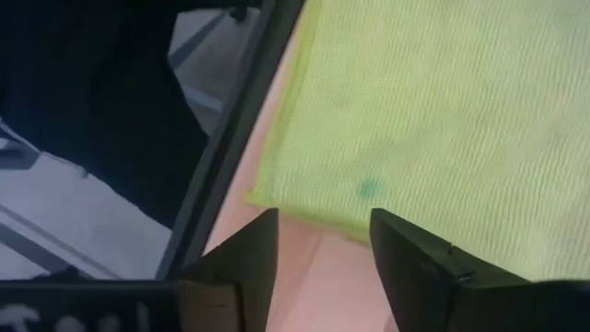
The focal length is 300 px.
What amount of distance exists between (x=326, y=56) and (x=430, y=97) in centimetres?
5.4

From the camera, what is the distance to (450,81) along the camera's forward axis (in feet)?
0.455

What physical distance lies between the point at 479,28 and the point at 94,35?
0.237 m

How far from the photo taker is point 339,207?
0.146 meters

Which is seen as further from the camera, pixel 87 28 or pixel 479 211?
pixel 87 28

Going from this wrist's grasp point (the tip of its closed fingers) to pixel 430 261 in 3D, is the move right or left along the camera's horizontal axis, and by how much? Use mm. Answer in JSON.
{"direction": "right", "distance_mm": 20}

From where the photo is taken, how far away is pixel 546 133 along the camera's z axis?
0.131 meters

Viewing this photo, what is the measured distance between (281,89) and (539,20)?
121 mm

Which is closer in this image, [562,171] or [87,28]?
[562,171]

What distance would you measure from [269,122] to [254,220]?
0.075 metres

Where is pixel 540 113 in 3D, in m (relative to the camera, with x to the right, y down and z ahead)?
(0.109, -0.024, 0.131)

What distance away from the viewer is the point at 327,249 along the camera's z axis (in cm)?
14.6

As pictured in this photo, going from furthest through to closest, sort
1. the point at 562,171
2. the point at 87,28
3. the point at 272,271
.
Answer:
the point at 87,28 → the point at 562,171 → the point at 272,271

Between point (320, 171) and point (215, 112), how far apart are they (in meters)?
0.064

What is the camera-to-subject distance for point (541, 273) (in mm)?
129

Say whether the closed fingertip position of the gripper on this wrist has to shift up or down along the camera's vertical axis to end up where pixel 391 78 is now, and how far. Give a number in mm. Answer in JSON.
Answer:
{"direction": "up", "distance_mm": 61}

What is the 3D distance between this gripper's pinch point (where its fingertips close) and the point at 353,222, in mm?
40

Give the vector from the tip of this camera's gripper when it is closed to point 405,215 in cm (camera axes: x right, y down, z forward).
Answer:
(4.1, 0.4, 3.1)

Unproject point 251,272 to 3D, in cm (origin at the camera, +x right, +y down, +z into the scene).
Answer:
(-1.0, 2.3, 6.5)

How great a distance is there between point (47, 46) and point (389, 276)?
0.863 feet

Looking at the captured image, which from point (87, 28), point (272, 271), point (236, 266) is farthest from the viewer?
point (87, 28)

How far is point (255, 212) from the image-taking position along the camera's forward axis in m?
0.154

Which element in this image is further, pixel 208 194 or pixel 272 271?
pixel 208 194

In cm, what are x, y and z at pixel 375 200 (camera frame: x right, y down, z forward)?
(3.8, 1.6, 14.3)

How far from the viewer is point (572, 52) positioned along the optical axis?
13.0cm

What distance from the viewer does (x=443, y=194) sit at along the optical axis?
13.8 cm

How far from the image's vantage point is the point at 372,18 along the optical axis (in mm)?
146
